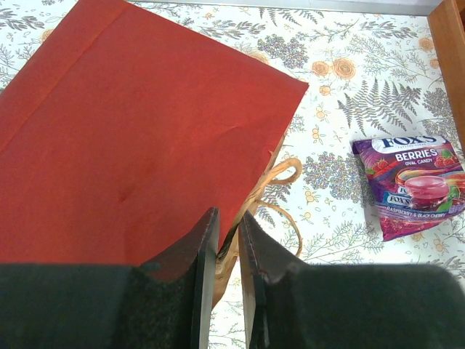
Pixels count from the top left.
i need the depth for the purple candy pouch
37.3 centimeters
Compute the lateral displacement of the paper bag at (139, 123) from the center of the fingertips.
left 7.4 centimeters
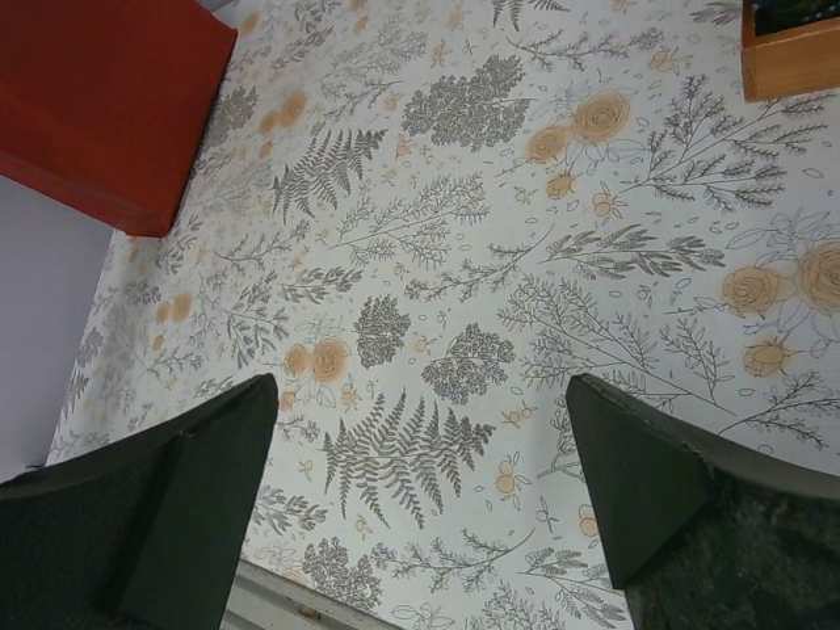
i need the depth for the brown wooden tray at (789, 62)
27.4 centimeters
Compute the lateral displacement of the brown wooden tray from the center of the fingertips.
right 19.7 centimeters
